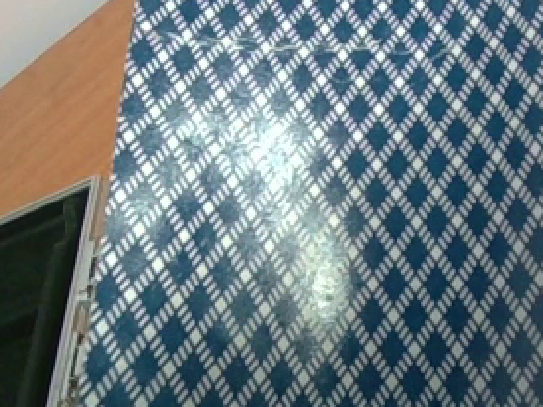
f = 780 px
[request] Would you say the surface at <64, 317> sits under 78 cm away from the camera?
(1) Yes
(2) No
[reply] (1) Yes
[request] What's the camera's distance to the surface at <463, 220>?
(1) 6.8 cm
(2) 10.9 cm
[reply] (1) 6.8 cm
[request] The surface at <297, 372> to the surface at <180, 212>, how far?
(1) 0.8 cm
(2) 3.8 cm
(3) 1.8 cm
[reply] (3) 1.8 cm
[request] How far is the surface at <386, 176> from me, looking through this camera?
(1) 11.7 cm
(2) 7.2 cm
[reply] (2) 7.2 cm
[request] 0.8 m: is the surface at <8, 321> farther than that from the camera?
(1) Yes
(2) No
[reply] (2) No
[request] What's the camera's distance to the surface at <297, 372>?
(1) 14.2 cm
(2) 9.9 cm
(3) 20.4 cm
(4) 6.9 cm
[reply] (4) 6.9 cm
